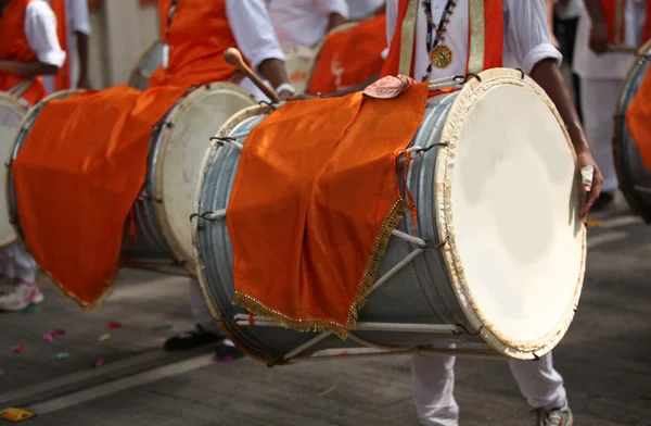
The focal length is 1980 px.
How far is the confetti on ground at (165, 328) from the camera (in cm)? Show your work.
Endpoints: (151, 328), (176, 326)
Actual size ≈ 11.7 cm
Size in pixels = √((176 - 151)² + (328 - 326)²) = 25 px
Distance from the camera = focal length · actual size / size in pixels = 1980 · 11.7 / 25 = 926.6 cm
